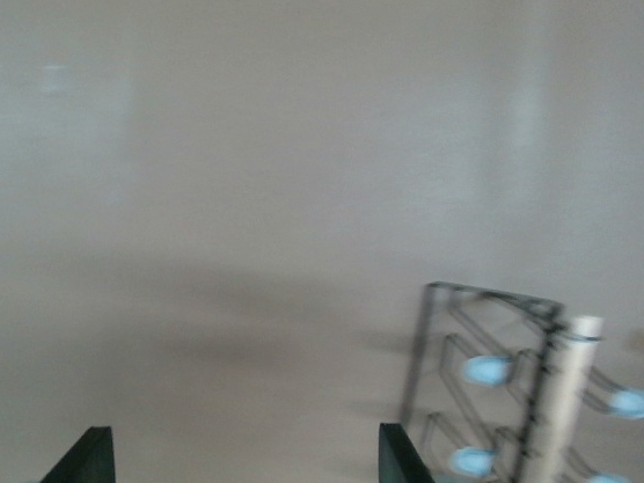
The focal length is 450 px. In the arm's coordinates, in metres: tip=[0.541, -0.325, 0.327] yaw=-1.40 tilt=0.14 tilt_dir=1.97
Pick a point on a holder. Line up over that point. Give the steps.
Holder: at (511, 403)
Spot straight below the gripper: (308, 283)
Gap right in the image ≈ 0.217 m
Gap up in the image ≈ -0.129 m
Image right, in the arm's axes = (cos(yaw), sin(yaw)) = (cos(-1.40), sin(-1.40)) = (0.170, -0.985)
Image up, in the arm's axes = (-sin(yaw), cos(yaw)) = (0.985, 0.170)
Move = gap right × image right + gap up × image up = 0.217 × (0.170, -0.985) + (-0.129) × (0.985, 0.170) = (-0.090, -0.236) m
Goal = tip + move = (0.541, -0.325) + (-0.090, -0.236) = (0.451, -0.561) m
Length of the move = √((-0.090)² + (-0.236)²) = 0.253 m
Lined up already (within 0.02 m)? 0.253 ≥ 0.02, so no
